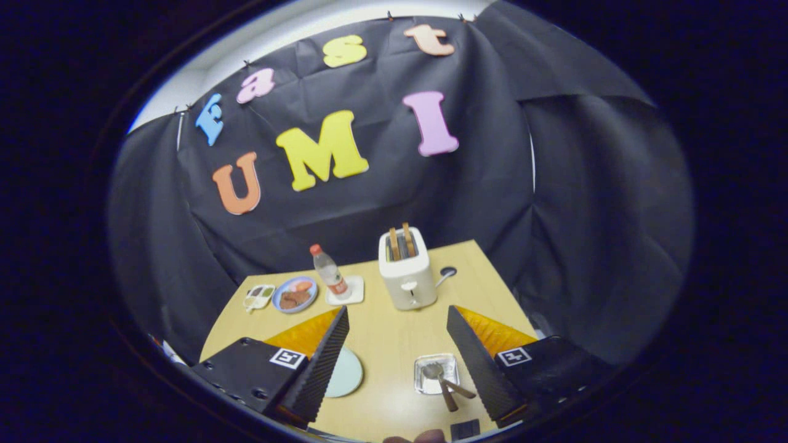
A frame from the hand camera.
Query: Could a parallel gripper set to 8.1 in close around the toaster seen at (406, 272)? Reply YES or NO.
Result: YES.
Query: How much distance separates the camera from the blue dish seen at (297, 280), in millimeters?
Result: 696
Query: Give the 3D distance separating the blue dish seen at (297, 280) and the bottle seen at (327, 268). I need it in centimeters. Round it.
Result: 29
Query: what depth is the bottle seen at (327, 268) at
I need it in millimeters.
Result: 530
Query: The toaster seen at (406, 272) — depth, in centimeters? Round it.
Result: 43
